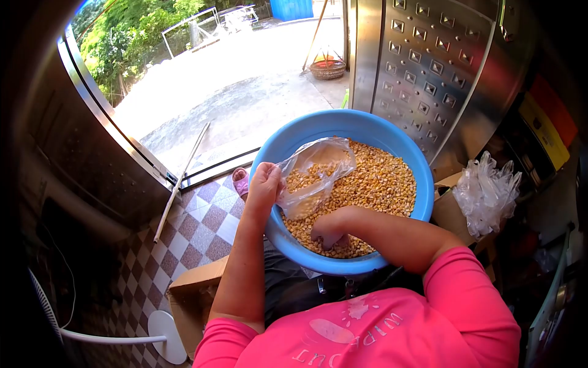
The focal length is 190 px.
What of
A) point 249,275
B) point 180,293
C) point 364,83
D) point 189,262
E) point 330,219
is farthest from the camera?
point 189,262

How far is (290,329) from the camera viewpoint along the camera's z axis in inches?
8.30

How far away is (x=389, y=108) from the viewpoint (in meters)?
0.744

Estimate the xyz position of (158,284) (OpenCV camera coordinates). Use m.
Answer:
(-0.864, 0.565, 0.746)

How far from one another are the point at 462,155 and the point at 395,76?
442 millimetres

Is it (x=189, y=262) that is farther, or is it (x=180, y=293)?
(x=189, y=262)

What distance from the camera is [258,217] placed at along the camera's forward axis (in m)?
0.340

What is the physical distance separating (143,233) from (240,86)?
2.055 m

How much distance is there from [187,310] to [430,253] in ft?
2.692

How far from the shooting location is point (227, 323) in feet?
0.731

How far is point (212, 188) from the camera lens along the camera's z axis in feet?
3.513

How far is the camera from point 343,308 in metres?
0.234

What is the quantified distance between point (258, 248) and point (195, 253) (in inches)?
30.71

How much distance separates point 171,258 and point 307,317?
1.020 m

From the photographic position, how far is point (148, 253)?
2.791 ft

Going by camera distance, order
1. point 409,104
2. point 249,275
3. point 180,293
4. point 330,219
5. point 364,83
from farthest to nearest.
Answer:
point 364,83 > point 409,104 > point 180,293 > point 330,219 > point 249,275

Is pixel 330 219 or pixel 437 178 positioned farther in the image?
pixel 437 178

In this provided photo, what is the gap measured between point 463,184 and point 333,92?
5.370 ft

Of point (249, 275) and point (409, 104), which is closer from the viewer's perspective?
point (249, 275)

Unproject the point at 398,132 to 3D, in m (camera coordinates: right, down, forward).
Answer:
(0.270, -0.162, 0.475)

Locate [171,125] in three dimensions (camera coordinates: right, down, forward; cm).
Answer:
(-177.7, -84.5, 194.3)

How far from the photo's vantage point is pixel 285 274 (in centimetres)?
54.2

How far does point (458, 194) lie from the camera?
0.403 m
